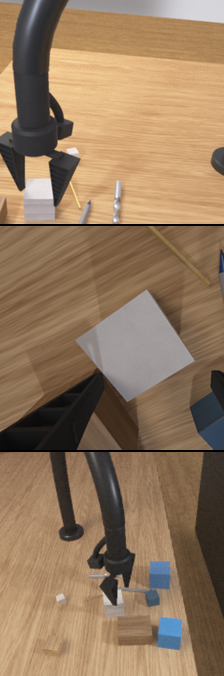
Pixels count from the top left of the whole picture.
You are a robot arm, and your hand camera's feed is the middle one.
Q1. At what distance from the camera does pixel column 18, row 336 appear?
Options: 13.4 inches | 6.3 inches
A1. 6.3 inches

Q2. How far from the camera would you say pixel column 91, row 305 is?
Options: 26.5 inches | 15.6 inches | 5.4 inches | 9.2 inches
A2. 5.4 inches

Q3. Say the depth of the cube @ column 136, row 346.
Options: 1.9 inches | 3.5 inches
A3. 3.5 inches

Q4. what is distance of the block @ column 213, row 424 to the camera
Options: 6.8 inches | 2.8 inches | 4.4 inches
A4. 4.4 inches

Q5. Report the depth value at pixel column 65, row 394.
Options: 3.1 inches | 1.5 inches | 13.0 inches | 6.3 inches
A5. 3.1 inches

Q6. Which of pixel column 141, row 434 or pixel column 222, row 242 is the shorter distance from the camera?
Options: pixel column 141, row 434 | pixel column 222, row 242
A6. pixel column 222, row 242

